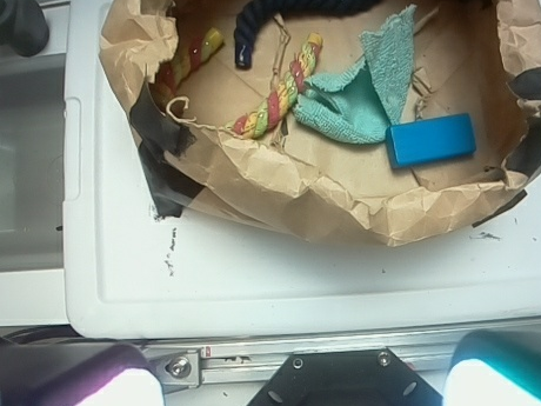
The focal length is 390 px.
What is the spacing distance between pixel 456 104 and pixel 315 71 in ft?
0.381

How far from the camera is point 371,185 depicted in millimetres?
290

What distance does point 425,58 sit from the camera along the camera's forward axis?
0.307 m

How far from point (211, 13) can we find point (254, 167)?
0.165m

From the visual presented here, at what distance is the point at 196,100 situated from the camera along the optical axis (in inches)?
11.30

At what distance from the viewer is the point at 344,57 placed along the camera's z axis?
29.1cm

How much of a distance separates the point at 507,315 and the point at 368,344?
106 mm

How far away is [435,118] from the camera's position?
0.288 metres

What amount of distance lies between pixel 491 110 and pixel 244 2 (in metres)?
0.204

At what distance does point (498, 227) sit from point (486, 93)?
0.345ft

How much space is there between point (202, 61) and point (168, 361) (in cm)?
22.2

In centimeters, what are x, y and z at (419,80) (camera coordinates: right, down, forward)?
(11.8, -9.8, 30.6)

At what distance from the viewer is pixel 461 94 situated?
30.2 centimetres

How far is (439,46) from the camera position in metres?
0.307

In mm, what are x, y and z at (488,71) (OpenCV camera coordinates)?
(169, -103, 293)

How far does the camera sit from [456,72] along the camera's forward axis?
11.97 inches

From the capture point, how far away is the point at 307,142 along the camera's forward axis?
287 millimetres

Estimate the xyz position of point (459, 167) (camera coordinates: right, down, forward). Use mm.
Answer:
(145, -28, 292)
